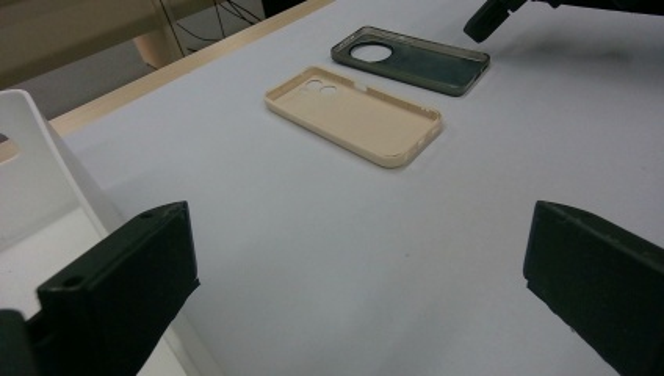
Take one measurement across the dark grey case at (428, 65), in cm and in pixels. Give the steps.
True size ≈ 17.4 cm
Edge pixels: (338, 44), (479, 77)
Apparent size = √((479 - 338)² + (77 - 44)²) = 145 px
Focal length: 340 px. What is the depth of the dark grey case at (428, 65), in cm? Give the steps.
Depth = focal length · true size / apparent size = 340 · 17.4 / 145 = 40.8 cm
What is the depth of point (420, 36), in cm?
43.0
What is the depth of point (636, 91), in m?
0.32
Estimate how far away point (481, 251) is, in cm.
21.9
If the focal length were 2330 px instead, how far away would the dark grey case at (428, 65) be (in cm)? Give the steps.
Depth = focal length · true size / apparent size = 2330 · 17.4 / 145 = 279.6 cm
